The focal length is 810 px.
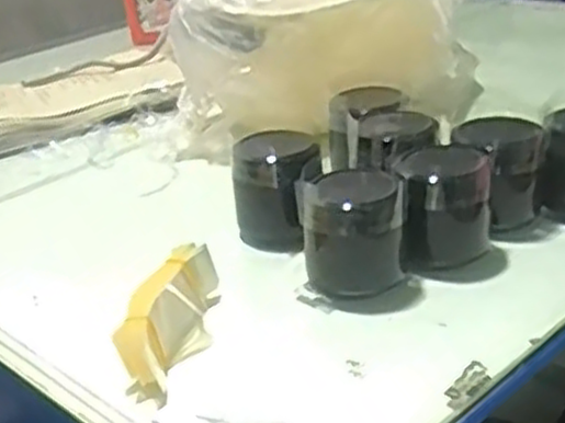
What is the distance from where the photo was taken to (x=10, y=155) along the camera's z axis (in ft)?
2.680

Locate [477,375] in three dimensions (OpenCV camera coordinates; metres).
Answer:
(0.108, 0.091, 0.446)

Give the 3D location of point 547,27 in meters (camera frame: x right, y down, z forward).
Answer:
(0.354, -0.243, 1.138)

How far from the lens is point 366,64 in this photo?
76.4cm

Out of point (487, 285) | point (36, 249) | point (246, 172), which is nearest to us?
point (487, 285)

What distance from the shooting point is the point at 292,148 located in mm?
607

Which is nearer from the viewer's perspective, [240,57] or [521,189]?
[521,189]

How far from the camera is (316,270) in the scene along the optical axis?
1.793ft

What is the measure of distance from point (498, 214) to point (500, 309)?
107mm

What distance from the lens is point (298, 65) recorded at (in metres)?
0.733

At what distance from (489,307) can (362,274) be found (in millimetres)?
83

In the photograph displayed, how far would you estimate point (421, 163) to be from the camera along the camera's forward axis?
560 millimetres

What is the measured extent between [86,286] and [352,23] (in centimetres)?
33.2

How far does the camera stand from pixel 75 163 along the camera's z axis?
789 millimetres

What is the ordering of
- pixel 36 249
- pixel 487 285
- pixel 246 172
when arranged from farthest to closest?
pixel 36 249, pixel 246 172, pixel 487 285

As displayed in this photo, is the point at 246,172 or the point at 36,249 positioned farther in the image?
the point at 36,249

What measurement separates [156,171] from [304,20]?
0.188 meters

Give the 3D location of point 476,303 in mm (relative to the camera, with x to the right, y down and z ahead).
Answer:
(124, 59, 520)

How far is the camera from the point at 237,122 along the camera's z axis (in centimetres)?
75.2

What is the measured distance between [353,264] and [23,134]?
0.456 m

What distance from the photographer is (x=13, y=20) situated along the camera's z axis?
1.572 metres

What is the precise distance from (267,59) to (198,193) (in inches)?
5.19
